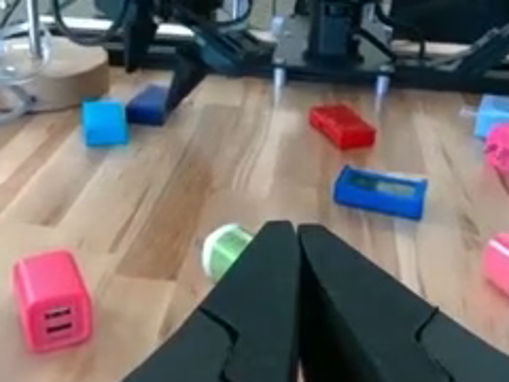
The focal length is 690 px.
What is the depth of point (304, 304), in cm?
8.6
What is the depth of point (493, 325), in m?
0.378
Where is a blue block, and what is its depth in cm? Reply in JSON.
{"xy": [104, 111], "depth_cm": 58.9}
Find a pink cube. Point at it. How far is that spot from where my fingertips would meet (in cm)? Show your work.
Where the fingertips would meet: at (292, 267), depth ≈ 11.0 cm
Pink cube: at (47, 281), depth ≈ 34.7 cm
Ahead = object depth - fingertip depth = 34.7 - 11.0 = 23.7 cm
Right of the fingertips ≈ -10.2 cm
Down from the fingertips ≈ 4.9 cm
Distance = √(ahead² + right² + down²) = √(23.7² + (-10.2)² + 4.9²) = 26.3 cm
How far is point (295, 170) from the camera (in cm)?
54.4
